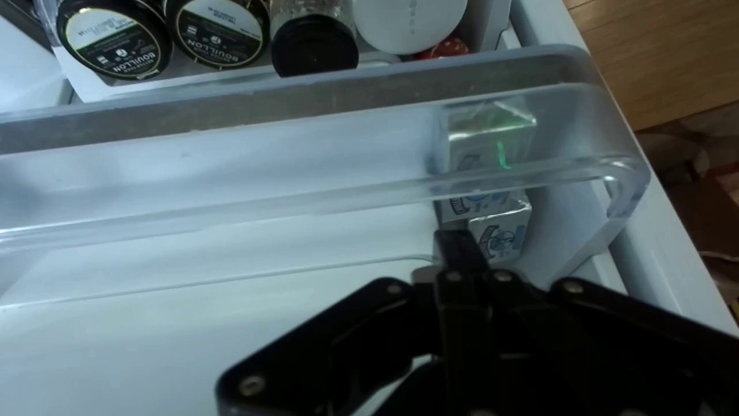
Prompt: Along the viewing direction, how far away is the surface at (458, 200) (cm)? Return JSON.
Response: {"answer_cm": 23.1}

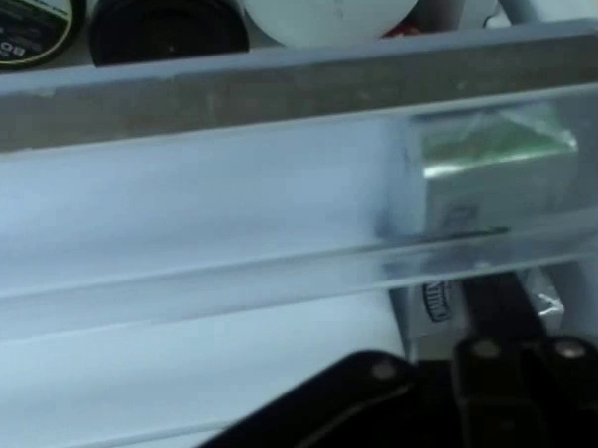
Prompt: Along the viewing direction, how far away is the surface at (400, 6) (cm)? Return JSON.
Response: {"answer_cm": 32.4}

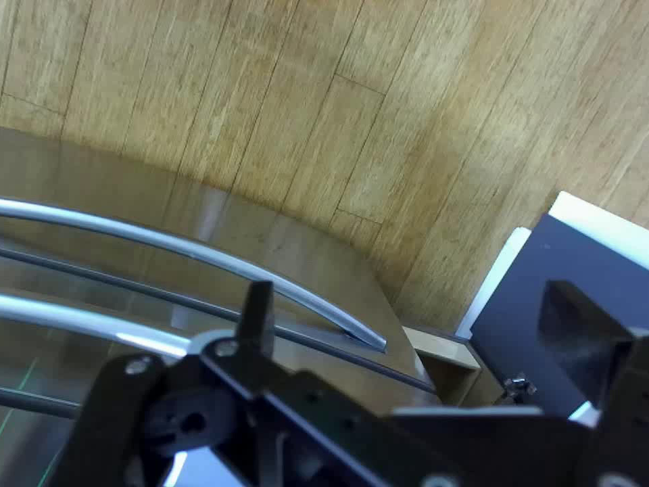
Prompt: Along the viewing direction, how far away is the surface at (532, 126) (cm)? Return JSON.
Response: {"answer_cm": 119.6}

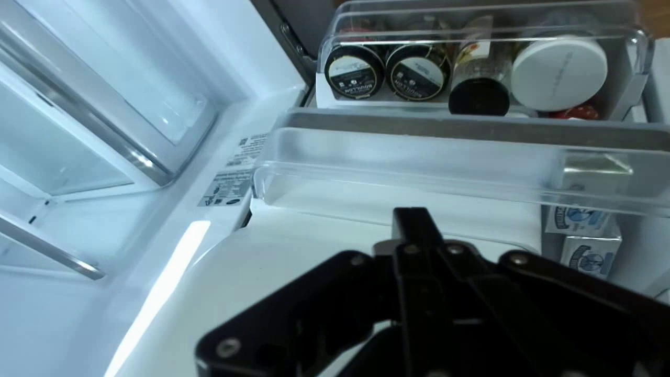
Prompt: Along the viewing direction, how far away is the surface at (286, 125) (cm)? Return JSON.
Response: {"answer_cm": 35.4}

